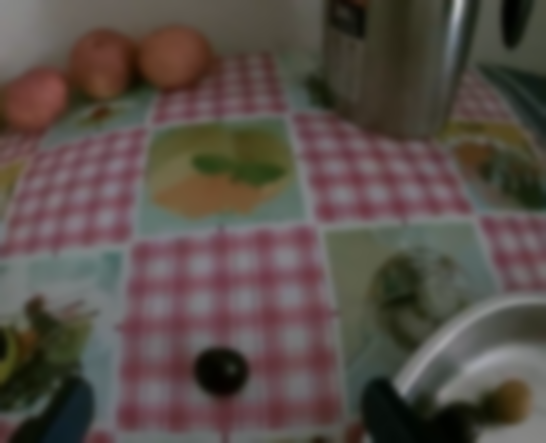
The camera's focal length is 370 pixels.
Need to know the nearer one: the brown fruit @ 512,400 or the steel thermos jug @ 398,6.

brown fruit

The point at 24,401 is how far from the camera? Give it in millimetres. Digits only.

164

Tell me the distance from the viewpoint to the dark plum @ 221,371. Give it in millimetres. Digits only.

160

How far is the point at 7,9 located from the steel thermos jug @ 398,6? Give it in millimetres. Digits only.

387

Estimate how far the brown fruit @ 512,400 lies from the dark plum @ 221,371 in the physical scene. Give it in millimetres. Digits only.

158

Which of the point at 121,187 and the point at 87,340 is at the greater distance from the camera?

point at 121,187

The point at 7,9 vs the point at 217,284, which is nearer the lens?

point at 217,284

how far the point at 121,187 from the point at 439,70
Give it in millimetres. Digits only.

262

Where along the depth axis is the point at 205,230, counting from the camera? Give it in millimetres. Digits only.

235

